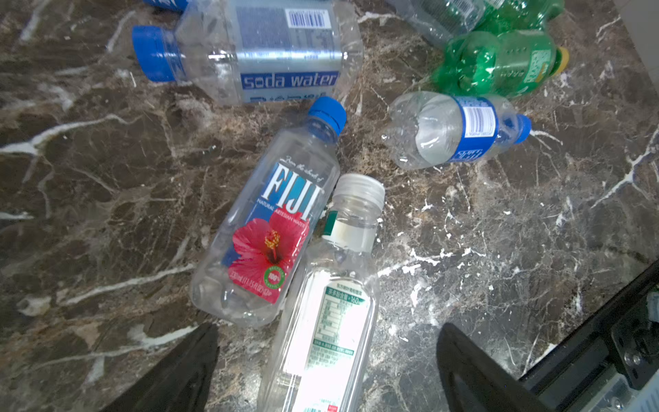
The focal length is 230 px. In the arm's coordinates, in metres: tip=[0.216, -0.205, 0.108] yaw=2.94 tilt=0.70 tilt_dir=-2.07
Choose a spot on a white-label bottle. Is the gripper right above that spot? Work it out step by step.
White-label bottle: pixel (331, 313)
Going straight down, the gripper lands at: (305, 312)
Error right in the image ≈ 0.014 m
Error up in the image ≈ 0.000 m
Image right, in the arm's axes = (cos(yaw), sin(yaw)) = (cos(2.94), sin(2.94)) = (-0.980, 0.200)
Image up, in the arm's axes = (-sin(yaw), cos(yaw)) = (-0.200, -0.980)
Move = error right × image right + error up × image up = 0.014 × (-0.980, 0.200) + 0.000 × (-0.200, -0.980) = (-0.014, 0.003) m
New position = tip + move = (0.216, -0.205) + (-0.014, 0.003) = (0.202, -0.202) m
Length of the move = √((-0.014)² + 0.003²) = 0.014 m
Lined up (within 0.02 m)? 0.014 < 0.02, so yes
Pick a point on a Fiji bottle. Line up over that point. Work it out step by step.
Fiji bottle: pixel (271, 228)
Going straight down, the gripper lands at: (305, 312)
Error right in the image ≈ -0.023 m
Error up in the image ≈ 0.046 m
Image right, in the arm's axes = (cos(yaw), sin(yaw)) = (cos(2.94), sin(2.94)) = (-0.980, 0.200)
Image up, in the arm's axes = (-sin(yaw), cos(yaw)) = (-0.200, -0.980)
Move = error right × image right + error up × image up = -0.023 × (-0.980, 0.200) + 0.046 × (-0.200, -0.980) = (0.013, -0.050) m
New position = tip + move = (0.216, -0.205) + (0.013, -0.050) = (0.229, -0.255) m
Length of the move = √(0.013² + (-0.050)²) = 0.052 m
Already lined up (within 0.02 m)? 0.052 ≥ 0.02, so no
